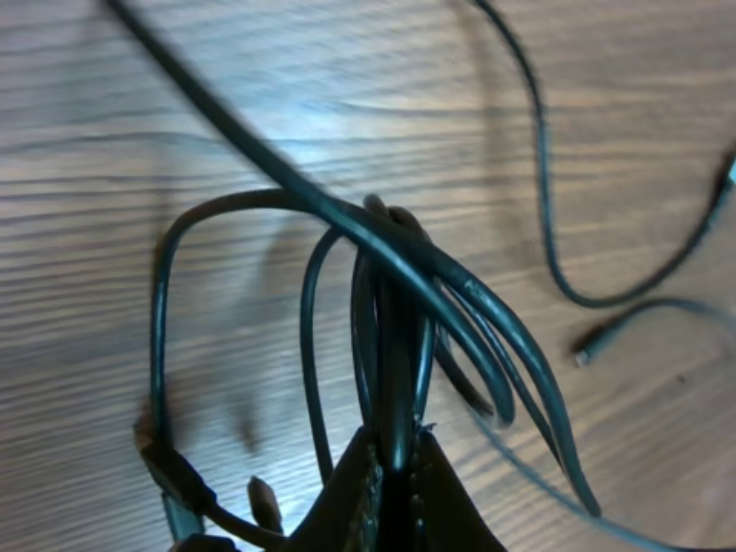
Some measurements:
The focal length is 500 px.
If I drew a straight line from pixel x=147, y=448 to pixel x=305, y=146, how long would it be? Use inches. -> 5 inches
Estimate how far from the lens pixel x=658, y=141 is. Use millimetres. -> 253 millimetres
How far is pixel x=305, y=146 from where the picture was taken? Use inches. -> 8 inches
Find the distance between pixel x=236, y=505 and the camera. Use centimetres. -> 21 centimetres
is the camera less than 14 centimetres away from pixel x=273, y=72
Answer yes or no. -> No
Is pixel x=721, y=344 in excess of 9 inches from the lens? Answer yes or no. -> Yes
